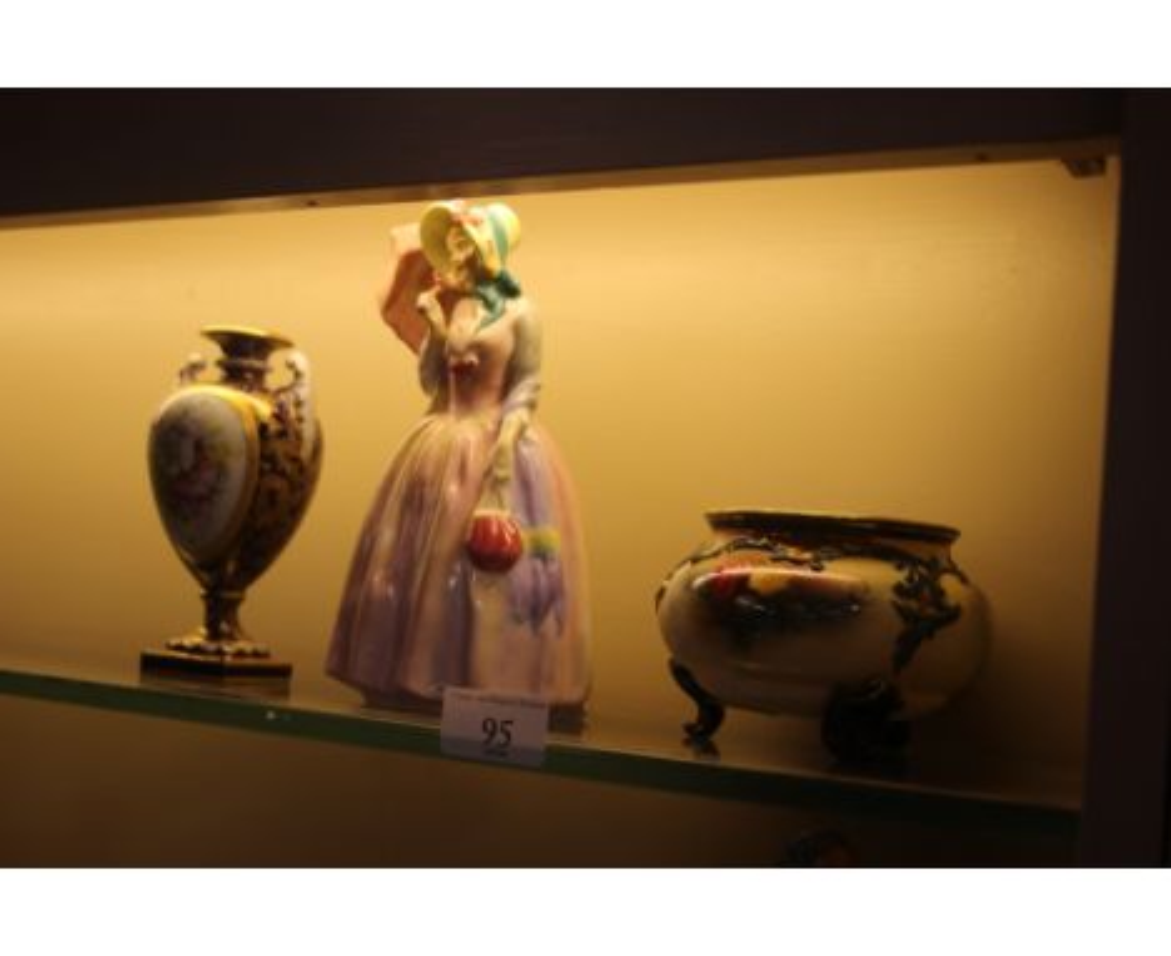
From where this photo was taken, how far away is the vase foot at pixel (213, 664)? Roughly is fine. 109 centimetres
What's the as-the-crow-flies distance from point (1162, 216) to the rose decorated bowl at pixel (821, 624)? Roughly is fine. 19 centimetres
What distance separates the rose decorated bowl from the camera? Roughly is fine. 93 centimetres
How much distance lies between the bowl foot at pixel (701, 704) and the floral painted vase at pixel (231, 486), point to point? Roughly is fine. 23 centimetres
I need the actual distance from point (1042, 411) to the numbered auction card at pixel (494, 727), not the on-screen one. Roughly is fine. 25 centimetres
Compute the norm of the vector from the lady figurine at pixel (469, 491) to the vase foot at pixel (213, 664). Roughly is fine. 14 centimetres
